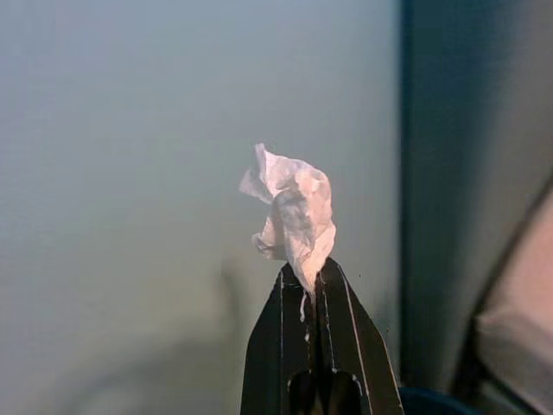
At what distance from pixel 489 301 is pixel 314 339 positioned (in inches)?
19.60

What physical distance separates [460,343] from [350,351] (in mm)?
513

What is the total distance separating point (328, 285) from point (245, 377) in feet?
0.094

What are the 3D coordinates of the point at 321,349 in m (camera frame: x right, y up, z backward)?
(0.009, -0.030, -0.074)

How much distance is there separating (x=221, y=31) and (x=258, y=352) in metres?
0.184

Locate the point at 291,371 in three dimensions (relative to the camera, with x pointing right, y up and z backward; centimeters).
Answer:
(0.2, -3.2, -6.9)

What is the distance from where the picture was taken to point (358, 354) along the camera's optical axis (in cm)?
7.1

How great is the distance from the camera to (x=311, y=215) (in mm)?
89

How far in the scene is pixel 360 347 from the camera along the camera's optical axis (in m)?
0.073

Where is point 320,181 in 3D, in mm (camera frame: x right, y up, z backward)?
(11, 7, -94)

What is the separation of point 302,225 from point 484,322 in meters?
0.481

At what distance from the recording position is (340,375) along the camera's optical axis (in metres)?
0.067

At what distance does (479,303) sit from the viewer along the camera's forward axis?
0.482 meters

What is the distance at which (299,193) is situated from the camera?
0.089 meters

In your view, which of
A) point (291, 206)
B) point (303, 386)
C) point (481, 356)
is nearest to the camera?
point (303, 386)

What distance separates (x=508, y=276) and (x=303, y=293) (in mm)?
522

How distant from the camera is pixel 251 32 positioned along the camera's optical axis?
21.7cm

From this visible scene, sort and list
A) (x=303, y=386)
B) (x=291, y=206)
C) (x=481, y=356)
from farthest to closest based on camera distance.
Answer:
(x=481, y=356), (x=291, y=206), (x=303, y=386)

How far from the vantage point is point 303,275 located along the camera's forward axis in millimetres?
87

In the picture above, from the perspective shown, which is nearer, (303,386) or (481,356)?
(303,386)

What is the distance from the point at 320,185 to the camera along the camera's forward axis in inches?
3.66
